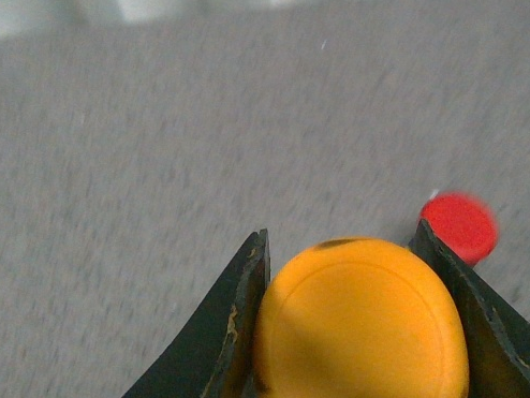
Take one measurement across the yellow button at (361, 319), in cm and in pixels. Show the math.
Actual size ≈ 3.5 cm
Endpoints: (258, 319), (458, 319)
Size in pixels = 458 - 258 = 200 px
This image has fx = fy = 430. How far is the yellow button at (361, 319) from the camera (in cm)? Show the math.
Depth = focal length · actual size / size in pixels = 430 · 3.5 / 200 = 7.5 cm
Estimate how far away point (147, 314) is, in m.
0.254
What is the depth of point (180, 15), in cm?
45.6
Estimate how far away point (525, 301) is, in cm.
24.7
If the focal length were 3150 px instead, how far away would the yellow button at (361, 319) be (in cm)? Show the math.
Depth = focal length · actual size / size in pixels = 3150 · 3.5 / 200 = 55.1 cm
